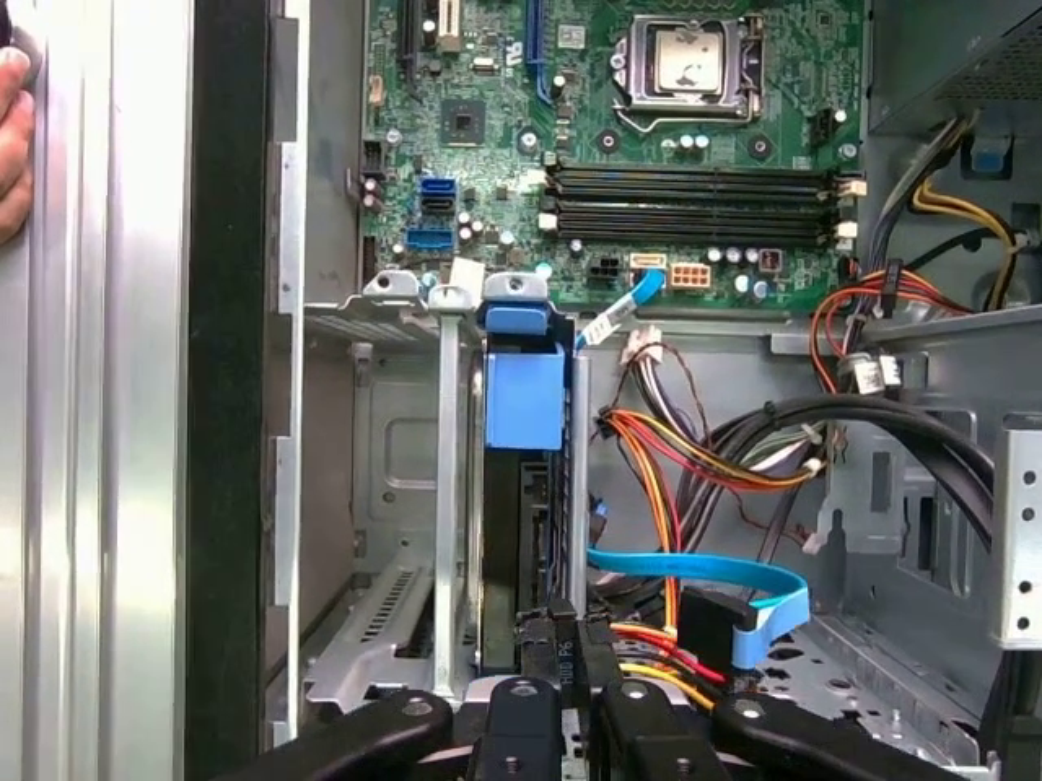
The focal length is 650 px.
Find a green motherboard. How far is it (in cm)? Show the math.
Location: (580, 142)
Edge pixels: (365, 156), (858, 156)
Span in pixels = 858 − 365 = 493 px
Actual span ≈ 24.6 cm
Depth = focal length × actual span / span in pixels = 650 × 24.6 / 493 = 32.4 cm
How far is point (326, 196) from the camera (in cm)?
27.3
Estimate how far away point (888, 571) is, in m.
0.29
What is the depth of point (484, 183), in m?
0.32
